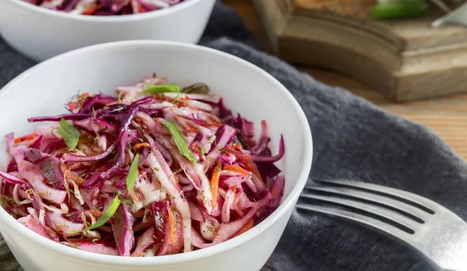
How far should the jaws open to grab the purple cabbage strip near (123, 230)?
0.007 m
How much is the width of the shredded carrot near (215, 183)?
0.003 m
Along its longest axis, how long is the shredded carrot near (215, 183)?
0.019 m
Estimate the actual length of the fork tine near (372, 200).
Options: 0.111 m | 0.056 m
0.056 m
